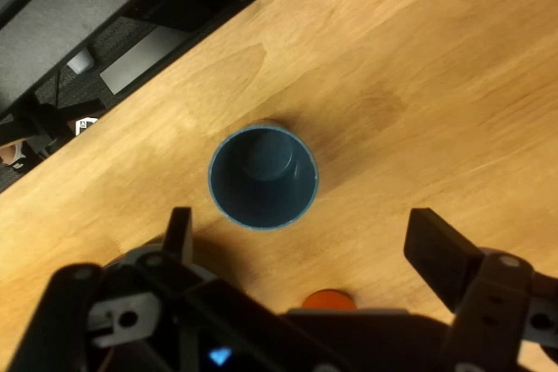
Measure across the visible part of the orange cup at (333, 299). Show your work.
Actual size ≈ 4.6 cm
Edges: (306, 298), (354, 300)
Apparent size = √((354 − 306)² + (300 − 298)²) = 48 px
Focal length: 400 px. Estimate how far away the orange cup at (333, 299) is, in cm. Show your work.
Distance = focal length × actual size / apparent size = 400 × 4.6 / 48 = 38.3 cm
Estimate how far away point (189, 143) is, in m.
0.366
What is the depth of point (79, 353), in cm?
8.1
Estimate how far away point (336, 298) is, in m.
0.379
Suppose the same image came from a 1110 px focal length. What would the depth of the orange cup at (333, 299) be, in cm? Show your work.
Distance = focal length × actual size / apparent size = 1110 × 4.6 / 48 = 106.4 cm
